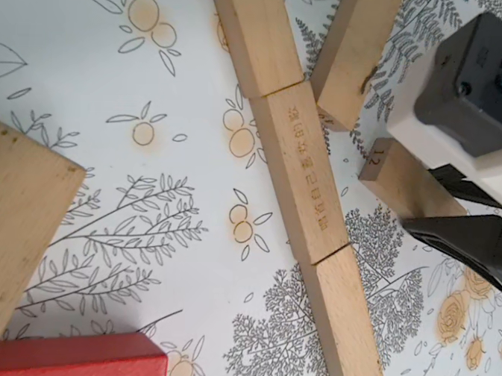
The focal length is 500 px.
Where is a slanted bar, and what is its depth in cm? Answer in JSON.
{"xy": [360, 45], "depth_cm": 23.9}
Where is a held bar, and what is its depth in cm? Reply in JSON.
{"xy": [395, 177], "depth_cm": 26.4}
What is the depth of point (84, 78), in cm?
17.9
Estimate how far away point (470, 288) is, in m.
0.33
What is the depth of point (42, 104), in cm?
17.2
